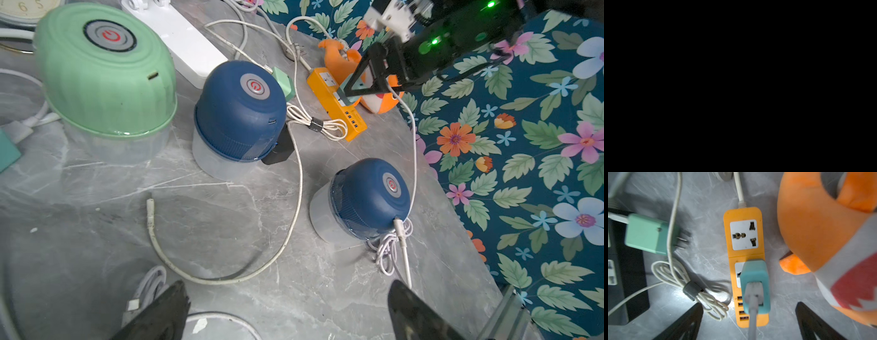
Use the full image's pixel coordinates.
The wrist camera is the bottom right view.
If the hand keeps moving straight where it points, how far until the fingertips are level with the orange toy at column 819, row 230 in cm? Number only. 3.4
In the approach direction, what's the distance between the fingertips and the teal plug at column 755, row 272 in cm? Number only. 0.8
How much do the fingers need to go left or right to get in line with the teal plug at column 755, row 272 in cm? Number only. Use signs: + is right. 0.7
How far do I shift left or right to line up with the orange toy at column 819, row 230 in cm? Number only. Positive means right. 7.3
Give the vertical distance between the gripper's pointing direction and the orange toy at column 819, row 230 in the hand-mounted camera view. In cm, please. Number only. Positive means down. -6.4
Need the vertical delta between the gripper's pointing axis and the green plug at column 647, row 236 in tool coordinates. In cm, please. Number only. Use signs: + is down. -5.3
